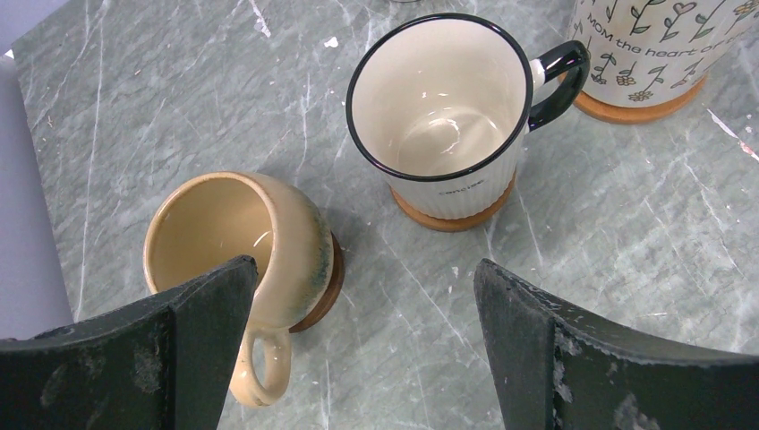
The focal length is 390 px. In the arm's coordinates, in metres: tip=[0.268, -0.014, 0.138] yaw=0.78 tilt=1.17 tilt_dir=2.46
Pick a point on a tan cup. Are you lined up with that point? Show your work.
Tan cup: at (233, 214)
Spot straight below the gripper: (419, 290)
Error right in the image ≈ -0.115 m
Error up in the image ≈ 0.047 m
Image right, in the arm's axes = (cos(yaw), sin(yaw)) = (cos(0.78), sin(0.78)) = (0.711, 0.703)
Image up, in the arm's axes = (-sin(yaw), cos(yaw)) = (-0.703, 0.711)
Move = error right * image right + error up * image up = -0.115 * (0.711, 0.703) + 0.047 * (-0.703, 0.711) = (-0.115, -0.047) m
Target = tip + move = (0.268, -0.014) + (-0.115, -0.047) = (0.153, -0.061) m
Distance to move = sqrt((-0.115)^2 + (-0.047)^2) = 0.124 m
Lined up (within 0.02 m)? 0.124 >= 0.02, so no
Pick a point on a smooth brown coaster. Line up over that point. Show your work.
Smooth brown coaster: at (459, 224)
Spot straight below the gripper: (419, 290)
Error right in the image ≈ 0.030 m
Error up in the image ≈ 0.043 m
Image right, in the arm's axes = (cos(yaw), sin(yaw)) = (cos(0.78), sin(0.78)) = (0.711, 0.703)
Image up, in the arm's axes = (-sin(yaw), cos(yaw)) = (-0.703, 0.711)
Move = error right * image right + error up * image up = 0.030 * (0.711, 0.703) + 0.043 * (-0.703, 0.711) = (-0.009, 0.052) m
Target = tip + move = (0.268, -0.014) + (-0.009, 0.052) = (0.259, 0.038) m
Distance to move = sqrt((-0.009)^2 + 0.052^2) = 0.053 m
Already lined up (within 0.02 m)? 0.053 >= 0.02, so no
